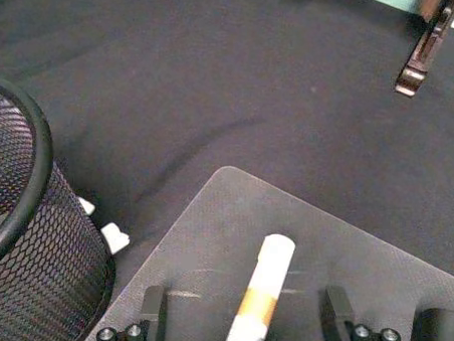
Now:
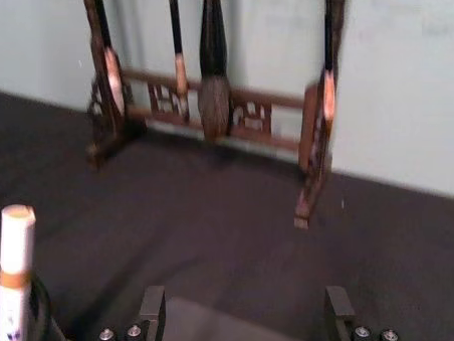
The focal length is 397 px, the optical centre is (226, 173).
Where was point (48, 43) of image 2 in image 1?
out of view
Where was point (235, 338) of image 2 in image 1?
[307, 230]
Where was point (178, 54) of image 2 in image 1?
out of view
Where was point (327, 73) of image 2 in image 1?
out of view
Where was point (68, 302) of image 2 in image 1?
[85, 149]
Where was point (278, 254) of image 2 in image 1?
[371, 128]
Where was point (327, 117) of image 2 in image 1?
out of view
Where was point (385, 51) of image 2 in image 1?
out of view
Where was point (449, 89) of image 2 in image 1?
out of view
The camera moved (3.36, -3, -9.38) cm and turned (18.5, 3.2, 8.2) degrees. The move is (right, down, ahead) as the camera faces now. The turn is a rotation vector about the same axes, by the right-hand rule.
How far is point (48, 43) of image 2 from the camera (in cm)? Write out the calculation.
In image 1: out of view, so can't triangulate
Estimated depth: about 55.3 cm
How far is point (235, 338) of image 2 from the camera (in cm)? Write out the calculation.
In image 1: (307, 230)
Lens distortion: small
Without the rotation = (307, 230) rotated by (-18.5, -3.2, -8.2) degrees = (309, 358)
Shift in x = 309 - 235 = 74 px
Pixels from centre = 309 - 226 = 83 px
Depth = (focal length * move right - pixels from centre * move ahead) / shift = (397 * 3.36 - 83 * (-9.38)) / 74 = (1333.92 - (-778.54)) / 74 = 2112.46 / 74 = 28.5 cm
